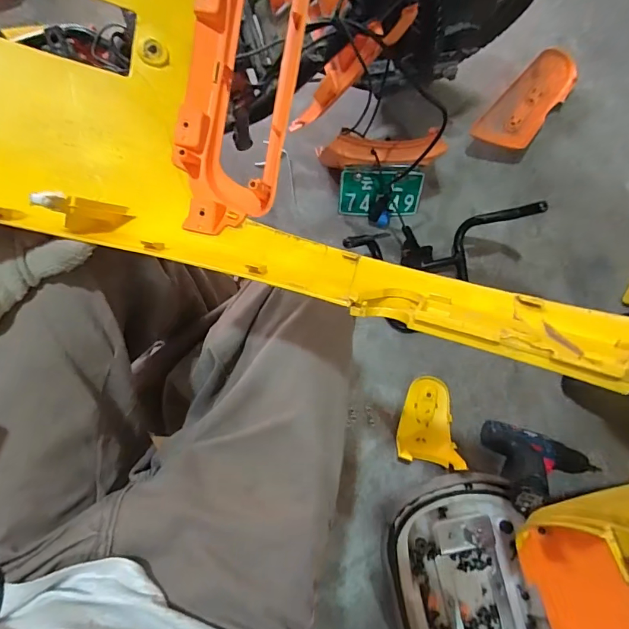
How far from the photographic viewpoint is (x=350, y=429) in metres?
0.785

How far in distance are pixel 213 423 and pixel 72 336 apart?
144 millimetres

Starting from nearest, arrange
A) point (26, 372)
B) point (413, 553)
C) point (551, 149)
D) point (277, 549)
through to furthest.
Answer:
1. point (26, 372)
2. point (277, 549)
3. point (413, 553)
4. point (551, 149)

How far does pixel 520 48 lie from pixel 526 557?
1.125m

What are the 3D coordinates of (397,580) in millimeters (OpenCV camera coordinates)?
(127, 409, 654)

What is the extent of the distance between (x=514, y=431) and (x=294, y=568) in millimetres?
570

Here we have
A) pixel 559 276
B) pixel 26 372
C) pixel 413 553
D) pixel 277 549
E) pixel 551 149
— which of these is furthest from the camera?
pixel 551 149

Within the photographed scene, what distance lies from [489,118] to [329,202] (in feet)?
1.248

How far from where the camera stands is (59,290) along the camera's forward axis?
326 mm

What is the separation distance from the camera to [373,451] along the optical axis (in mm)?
774

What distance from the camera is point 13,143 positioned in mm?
317

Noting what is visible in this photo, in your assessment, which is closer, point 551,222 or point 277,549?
point 277,549

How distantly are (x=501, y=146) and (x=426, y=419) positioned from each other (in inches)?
22.97

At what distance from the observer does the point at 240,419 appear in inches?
15.36

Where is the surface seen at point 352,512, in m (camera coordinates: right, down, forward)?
(0.067, 0.348, 0.746)

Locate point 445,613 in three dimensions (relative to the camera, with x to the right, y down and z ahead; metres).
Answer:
(0.205, 0.467, 0.662)

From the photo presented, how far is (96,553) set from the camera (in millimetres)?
326

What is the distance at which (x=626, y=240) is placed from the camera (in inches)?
35.97

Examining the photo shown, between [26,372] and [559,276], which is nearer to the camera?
[26,372]

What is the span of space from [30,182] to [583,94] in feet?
3.628

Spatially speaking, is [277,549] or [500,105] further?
[500,105]

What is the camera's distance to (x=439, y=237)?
869mm

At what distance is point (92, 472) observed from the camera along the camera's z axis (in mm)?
368
